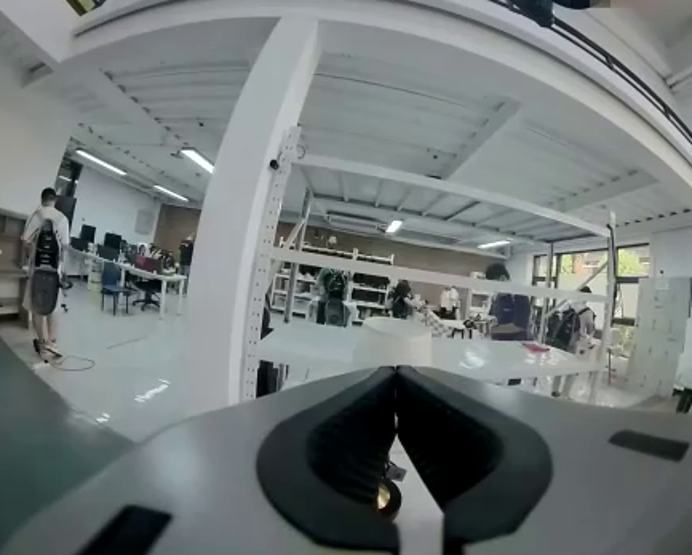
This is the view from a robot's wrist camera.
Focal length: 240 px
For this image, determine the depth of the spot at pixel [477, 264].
513.2 centimetres, roughly.
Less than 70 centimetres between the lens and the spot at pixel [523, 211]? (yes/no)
No.
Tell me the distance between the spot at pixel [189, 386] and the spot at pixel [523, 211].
About 176.4 centimetres, straight-line.
